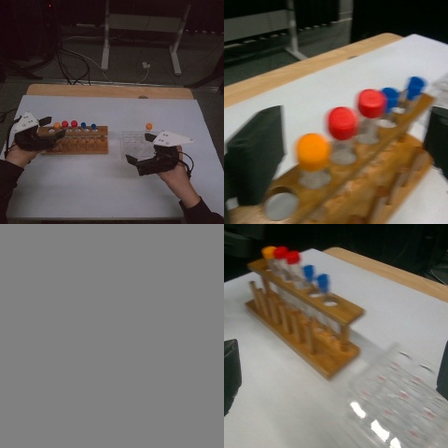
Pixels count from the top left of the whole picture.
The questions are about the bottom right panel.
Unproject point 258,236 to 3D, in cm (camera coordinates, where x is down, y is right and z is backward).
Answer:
(-15.1, -11.8, -29.7)

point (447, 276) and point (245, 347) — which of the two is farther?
point (447, 276)

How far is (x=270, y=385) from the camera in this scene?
0.273 metres

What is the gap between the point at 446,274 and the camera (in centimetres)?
175.7

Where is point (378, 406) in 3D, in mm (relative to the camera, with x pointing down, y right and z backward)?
(61, 36, -180)

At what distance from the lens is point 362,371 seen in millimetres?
204

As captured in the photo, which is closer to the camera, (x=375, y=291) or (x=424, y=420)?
(x=424, y=420)

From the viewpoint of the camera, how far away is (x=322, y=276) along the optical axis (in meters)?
0.240

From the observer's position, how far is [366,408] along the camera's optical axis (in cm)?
24.9

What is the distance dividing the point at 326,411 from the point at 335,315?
0.117 metres

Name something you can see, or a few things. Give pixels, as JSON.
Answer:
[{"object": "wooden rack", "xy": [307, 322]}]

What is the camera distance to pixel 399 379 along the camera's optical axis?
0.201 m

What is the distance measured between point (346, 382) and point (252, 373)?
0.447 feet

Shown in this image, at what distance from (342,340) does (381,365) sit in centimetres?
8.6

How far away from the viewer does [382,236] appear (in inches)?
57.63

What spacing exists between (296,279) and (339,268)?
0.259m

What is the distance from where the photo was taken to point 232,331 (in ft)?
1.154

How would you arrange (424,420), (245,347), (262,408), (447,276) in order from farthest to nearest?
(447,276)
(245,347)
(262,408)
(424,420)
